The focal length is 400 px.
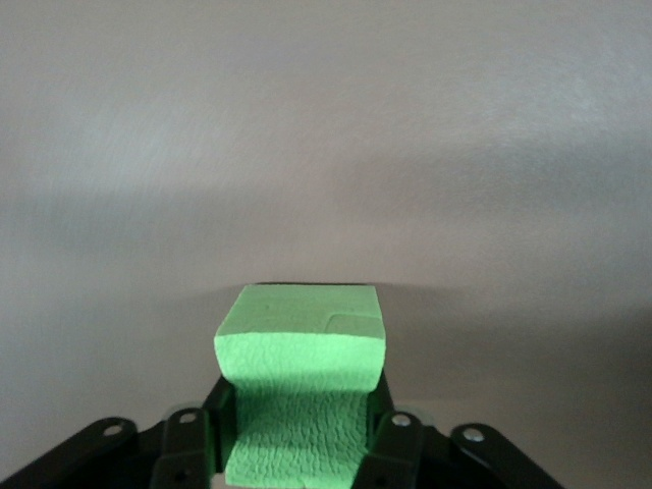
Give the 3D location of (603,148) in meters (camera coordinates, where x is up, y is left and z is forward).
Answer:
(0.045, -0.122, 0.174)

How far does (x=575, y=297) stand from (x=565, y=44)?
0.114 m

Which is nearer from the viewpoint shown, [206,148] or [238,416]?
[238,416]

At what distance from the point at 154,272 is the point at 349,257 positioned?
99 mm

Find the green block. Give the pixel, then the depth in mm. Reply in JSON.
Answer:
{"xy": [302, 342], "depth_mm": 136}

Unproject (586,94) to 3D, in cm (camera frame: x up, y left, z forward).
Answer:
(6.7, -11.2, 17.0)

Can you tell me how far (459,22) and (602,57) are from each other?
0.204 ft

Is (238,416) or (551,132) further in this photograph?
(551,132)

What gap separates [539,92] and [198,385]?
219mm

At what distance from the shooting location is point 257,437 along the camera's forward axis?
14.3cm

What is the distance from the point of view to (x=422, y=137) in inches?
6.98

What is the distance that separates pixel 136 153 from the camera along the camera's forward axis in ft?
0.611

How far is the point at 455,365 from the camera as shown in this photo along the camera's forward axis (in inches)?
7.84

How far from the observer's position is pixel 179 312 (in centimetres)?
20.2

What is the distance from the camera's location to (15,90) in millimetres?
183

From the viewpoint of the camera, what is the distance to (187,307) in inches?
7.92

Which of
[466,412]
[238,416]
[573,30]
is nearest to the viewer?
[238,416]

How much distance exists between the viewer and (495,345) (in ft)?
0.643
